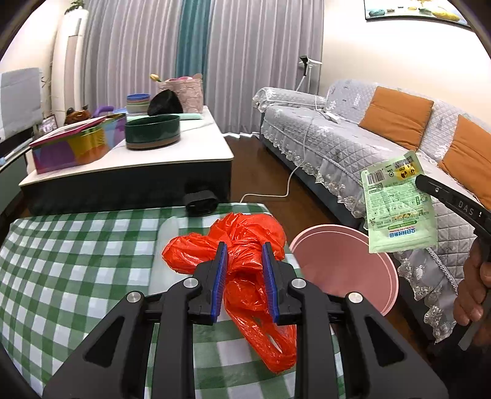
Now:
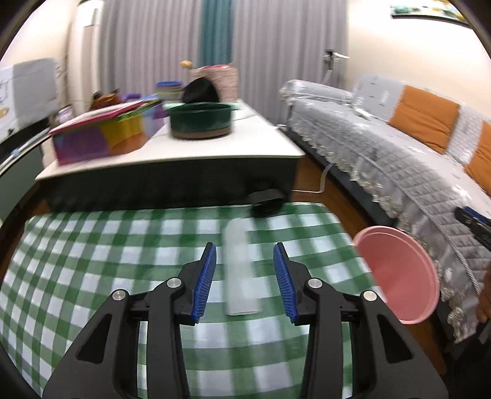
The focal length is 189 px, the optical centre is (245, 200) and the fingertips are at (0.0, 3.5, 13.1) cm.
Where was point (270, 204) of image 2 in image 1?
[204, 205]
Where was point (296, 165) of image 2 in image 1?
[231, 168]
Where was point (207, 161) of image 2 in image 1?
[153, 167]
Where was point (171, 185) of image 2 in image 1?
[125, 190]
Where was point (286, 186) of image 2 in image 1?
[223, 188]
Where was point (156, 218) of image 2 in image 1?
[110, 218]
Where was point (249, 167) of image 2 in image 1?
[188, 171]
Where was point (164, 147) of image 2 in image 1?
[120, 156]
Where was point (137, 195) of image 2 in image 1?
[98, 199]
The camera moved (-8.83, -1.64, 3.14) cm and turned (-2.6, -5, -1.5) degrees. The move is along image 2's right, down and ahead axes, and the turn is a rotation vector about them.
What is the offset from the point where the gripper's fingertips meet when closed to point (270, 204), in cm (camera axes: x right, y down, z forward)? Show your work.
Same point in image 1: (204, 205)
Lens distortion: small
Corrected for the turn = (204, 205) rotated by (2.6, 5, 1.5) degrees = (221, 196)
Shift in x = 221 − 270 = -49 px
Pixels from centre = 221 − 245 = -24 px
Depth = (focal length × move right − pixels from centre × move ahead) ÷ shift = (189 × (-8.83) − (-24) × 3.14) ÷ (-49) = (-1668.87 − (-75.36)) ÷ (-49) = -1593.51 ÷ (-49) = 32.5 cm
Right of the camera = (x − centre x) × depth ÷ focal length = (270 − 245) × 32.5 ÷ 189 = 4.3 cm
Down from the camera = (y − centre y) × depth ÷ focal length = (204 − 200) × 32.5 ÷ 189 = 0.7 cm
From the fingertips = (right, down, depth) − fingertips = (4.3, 0.7, 32.5) − (0.0, 3.5, 13.1) = (4.3, -2.8, 19.4) cm
Would closing now pinch that exact spot? no
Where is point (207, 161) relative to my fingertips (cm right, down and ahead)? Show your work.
Same point in image 1: (153, 167)
Lens distortion: too large to triangulate
Estimated depth ≈ 28.8 cm
Right of the camera ≈ -5.9 cm
Down from the camera ≈ -6.1 cm
From the fingertips = (right, down, depth) − fingertips = (-5.9, -6.1, 28.8) − (0.0, 3.5, 13.1) = (-5.9, -9.6, 15.7) cm
Would closing now pinch that exact spot? no
